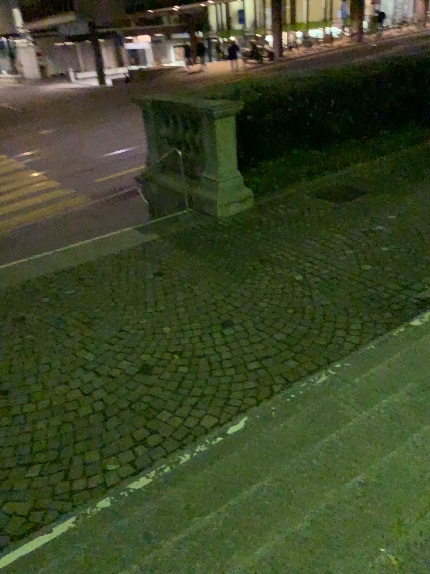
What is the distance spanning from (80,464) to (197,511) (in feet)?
3.31

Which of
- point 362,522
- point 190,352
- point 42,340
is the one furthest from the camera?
point 42,340

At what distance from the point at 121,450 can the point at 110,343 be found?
125cm

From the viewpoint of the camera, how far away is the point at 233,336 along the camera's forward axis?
13.0 ft

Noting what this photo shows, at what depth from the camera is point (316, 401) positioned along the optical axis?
293 cm

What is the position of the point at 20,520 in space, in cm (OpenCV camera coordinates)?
(-103, 127, 252)

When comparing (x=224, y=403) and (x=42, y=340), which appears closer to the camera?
(x=224, y=403)

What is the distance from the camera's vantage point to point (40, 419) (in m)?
3.27

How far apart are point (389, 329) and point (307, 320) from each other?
67cm

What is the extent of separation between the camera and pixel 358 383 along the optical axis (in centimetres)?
296

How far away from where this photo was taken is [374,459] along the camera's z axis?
212 cm

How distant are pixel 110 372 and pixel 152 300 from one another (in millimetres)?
1109

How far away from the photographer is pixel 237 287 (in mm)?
4730

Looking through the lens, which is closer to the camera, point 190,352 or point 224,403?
point 224,403

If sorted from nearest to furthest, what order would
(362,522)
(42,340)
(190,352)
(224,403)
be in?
(362,522) < (224,403) < (190,352) < (42,340)

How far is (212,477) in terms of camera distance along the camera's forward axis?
7.81 ft

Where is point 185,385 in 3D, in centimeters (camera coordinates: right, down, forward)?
(-20, 76, 344)

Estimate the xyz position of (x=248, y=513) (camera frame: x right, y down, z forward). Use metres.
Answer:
(0.15, 0.99, 2.01)

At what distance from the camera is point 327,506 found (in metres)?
1.86

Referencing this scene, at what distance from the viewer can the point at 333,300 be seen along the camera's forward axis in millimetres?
4328

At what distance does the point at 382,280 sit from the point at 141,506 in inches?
125

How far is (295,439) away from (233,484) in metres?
0.45
